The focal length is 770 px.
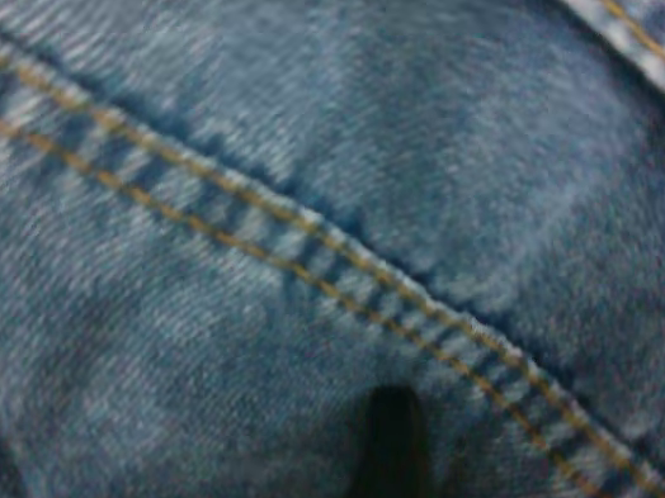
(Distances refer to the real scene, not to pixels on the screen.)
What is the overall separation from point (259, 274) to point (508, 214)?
39mm

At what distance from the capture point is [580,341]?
121 millimetres

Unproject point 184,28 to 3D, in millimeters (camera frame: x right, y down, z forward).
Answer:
(-21, -31, 110)

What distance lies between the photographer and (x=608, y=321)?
0.394 ft

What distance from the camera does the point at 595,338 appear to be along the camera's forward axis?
0.121m

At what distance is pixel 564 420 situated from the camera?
12.3cm

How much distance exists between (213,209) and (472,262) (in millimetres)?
40

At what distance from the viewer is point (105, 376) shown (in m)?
0.120

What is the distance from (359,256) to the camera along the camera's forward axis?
0.118 meters

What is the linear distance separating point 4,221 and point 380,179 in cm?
5.6

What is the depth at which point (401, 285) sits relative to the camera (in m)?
0.119

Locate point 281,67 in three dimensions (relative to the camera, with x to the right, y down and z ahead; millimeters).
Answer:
(-7, -26, 112)

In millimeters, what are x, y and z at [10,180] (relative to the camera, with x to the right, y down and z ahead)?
(-47, -10, 113)

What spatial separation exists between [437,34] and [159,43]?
0.040 m

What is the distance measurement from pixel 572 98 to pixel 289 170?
0.043 meters

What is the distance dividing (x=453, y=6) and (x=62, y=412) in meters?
0.085

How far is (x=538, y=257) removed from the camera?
0.386 feet

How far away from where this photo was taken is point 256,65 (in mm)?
112
